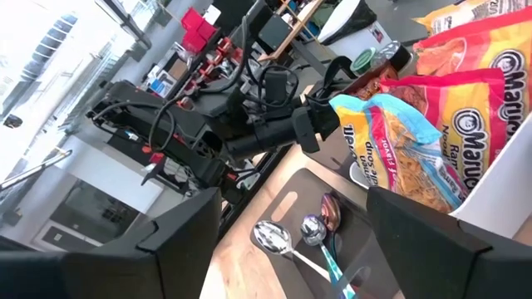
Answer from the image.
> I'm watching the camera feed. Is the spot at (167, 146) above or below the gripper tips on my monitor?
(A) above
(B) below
A
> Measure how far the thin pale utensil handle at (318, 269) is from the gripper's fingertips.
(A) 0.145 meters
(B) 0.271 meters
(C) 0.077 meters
B
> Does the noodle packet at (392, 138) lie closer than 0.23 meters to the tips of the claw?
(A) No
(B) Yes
B
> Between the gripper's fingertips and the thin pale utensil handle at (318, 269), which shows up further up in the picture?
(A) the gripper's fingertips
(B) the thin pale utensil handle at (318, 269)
A
